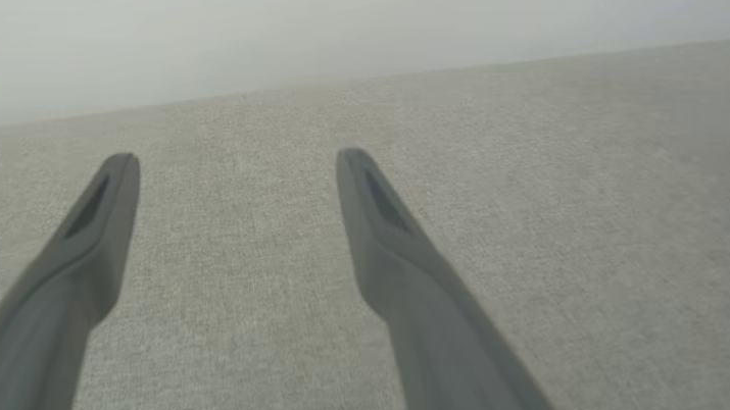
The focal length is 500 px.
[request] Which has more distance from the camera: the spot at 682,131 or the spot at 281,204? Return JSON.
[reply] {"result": "spot at 682,131"}
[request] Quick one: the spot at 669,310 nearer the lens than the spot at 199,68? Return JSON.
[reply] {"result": true}
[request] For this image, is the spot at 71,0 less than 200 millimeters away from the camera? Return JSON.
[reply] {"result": false}
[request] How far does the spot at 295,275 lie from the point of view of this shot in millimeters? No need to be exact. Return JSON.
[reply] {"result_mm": 245}
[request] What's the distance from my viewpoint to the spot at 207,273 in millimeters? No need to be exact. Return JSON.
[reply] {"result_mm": 242}
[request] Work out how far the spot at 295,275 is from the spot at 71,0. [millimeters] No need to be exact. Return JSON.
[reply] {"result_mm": 443}
